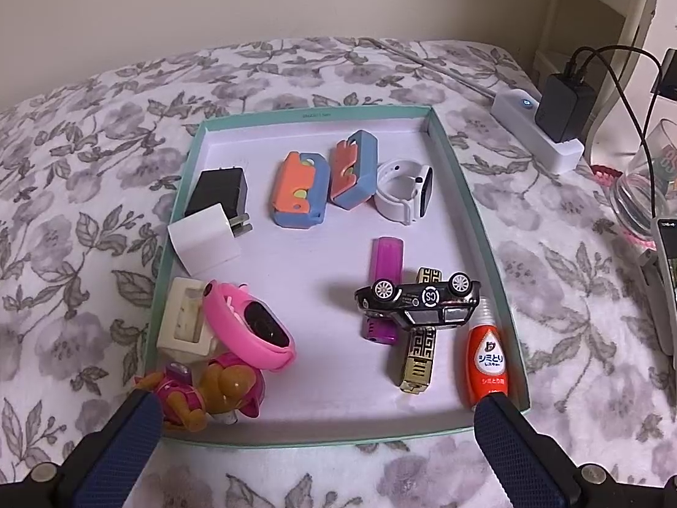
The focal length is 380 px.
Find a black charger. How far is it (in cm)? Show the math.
Location: (215, 191)
Edge pixels: (186, 206), (246, 199)
Apparent size = sqrt((246 - 186)^2 + (206 - 199)^2) = 60 px
Actual size: about 4.7 cm
Depth = focal length * actual size / apparent size = 380 * 4.7 / 60 = 29.8 cm
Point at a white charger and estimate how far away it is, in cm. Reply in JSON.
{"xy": [205, 238], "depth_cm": 25.1}
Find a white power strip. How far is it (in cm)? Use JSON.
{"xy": [530, 129], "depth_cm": 33.2}
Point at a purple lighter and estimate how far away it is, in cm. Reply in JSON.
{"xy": [386, 266], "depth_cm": 26.4}
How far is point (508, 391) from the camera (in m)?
0.21
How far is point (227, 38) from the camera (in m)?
0.50
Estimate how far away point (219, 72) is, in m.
0.45
